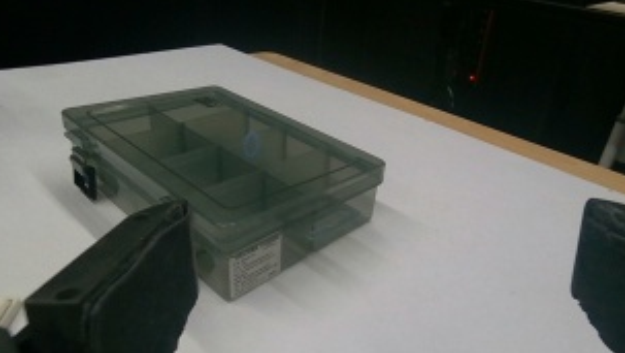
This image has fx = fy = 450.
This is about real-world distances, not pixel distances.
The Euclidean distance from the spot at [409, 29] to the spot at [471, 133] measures 133.4 cm.
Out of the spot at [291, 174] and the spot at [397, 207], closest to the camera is the spot at [291, 174].
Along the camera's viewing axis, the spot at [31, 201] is 31.9 cm out.
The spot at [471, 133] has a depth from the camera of 53.5 cm.
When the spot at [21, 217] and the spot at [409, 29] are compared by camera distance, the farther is the spot at [409, 29].
